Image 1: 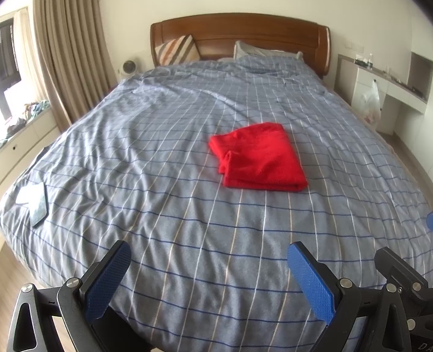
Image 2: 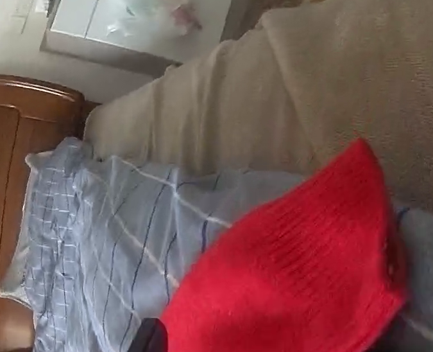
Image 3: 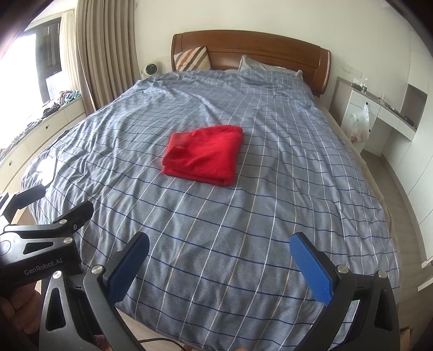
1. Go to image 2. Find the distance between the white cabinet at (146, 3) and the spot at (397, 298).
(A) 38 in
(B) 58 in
B
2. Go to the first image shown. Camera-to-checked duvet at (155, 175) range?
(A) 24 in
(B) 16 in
B
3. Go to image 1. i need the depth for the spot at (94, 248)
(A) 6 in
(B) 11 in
B
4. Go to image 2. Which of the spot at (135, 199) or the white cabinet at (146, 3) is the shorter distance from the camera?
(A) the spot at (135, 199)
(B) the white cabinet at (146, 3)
A
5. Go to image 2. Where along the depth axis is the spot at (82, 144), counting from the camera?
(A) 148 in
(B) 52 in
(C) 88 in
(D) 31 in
B
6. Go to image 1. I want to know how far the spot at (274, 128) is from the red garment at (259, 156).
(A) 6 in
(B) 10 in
A
